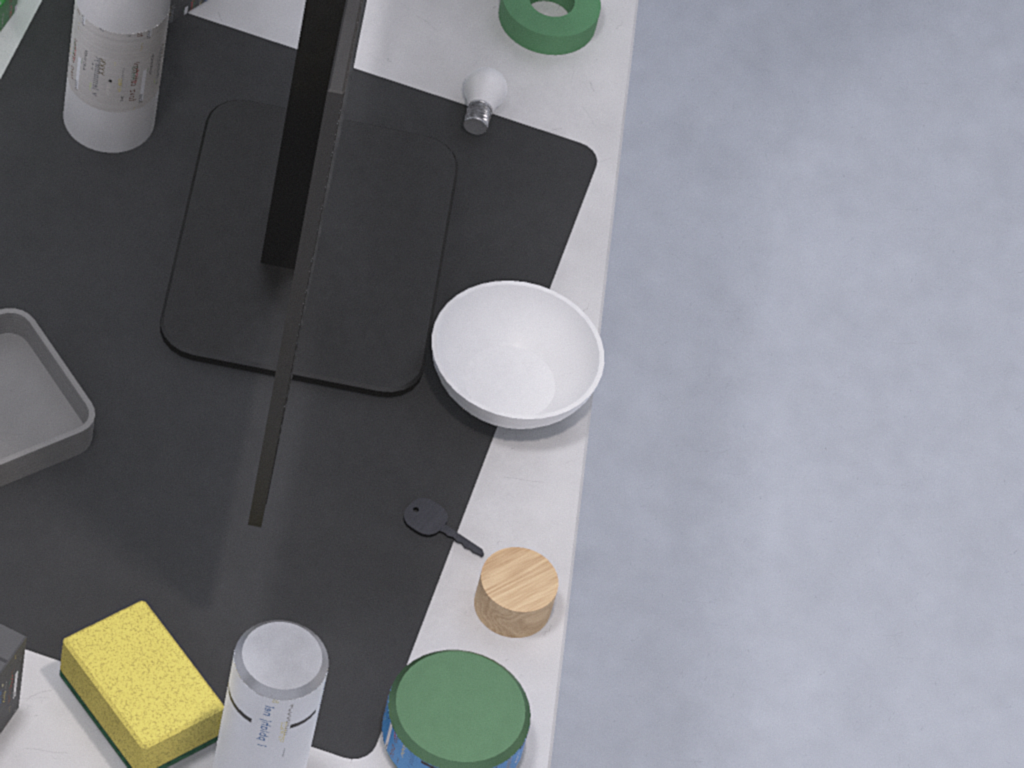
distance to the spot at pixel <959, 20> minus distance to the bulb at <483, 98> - 1.1 m.
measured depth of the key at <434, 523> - 2.4 m.
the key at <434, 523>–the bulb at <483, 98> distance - 0.3 m.
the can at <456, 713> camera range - 2.3 m.
